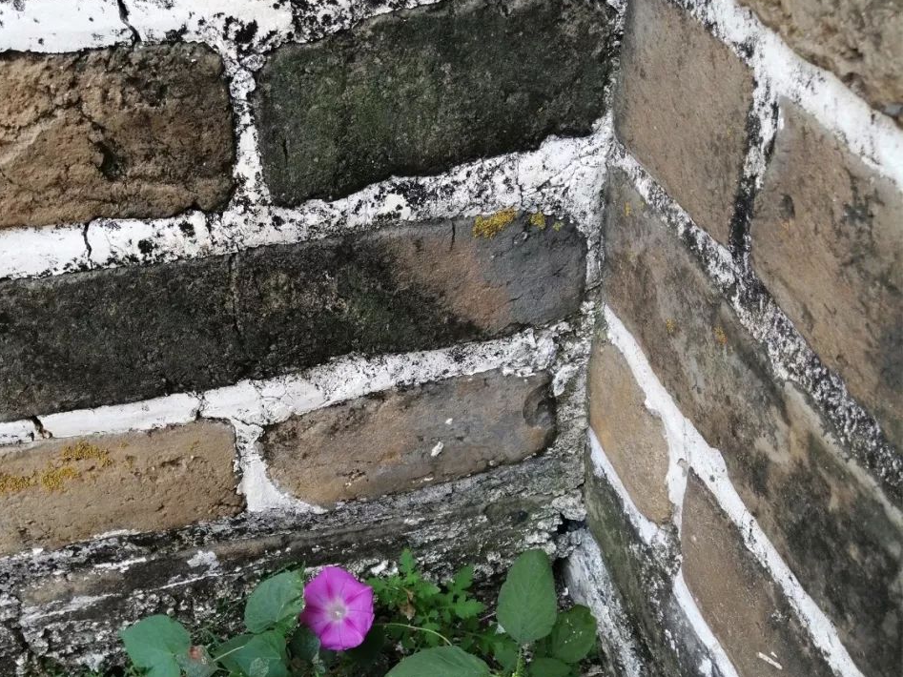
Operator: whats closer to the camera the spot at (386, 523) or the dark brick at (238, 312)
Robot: The dark brick at (238, 312) sits closer.
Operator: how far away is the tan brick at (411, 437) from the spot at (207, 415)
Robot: Around 12.8 centimetres.
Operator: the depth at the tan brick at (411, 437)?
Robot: Around 87.8 centimetres.
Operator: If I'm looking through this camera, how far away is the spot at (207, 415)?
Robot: Looks like 83.3 centimetres.
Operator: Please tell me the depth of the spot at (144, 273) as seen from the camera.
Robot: Looks like 76.3 centimetres.
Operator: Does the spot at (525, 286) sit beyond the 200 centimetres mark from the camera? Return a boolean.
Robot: False
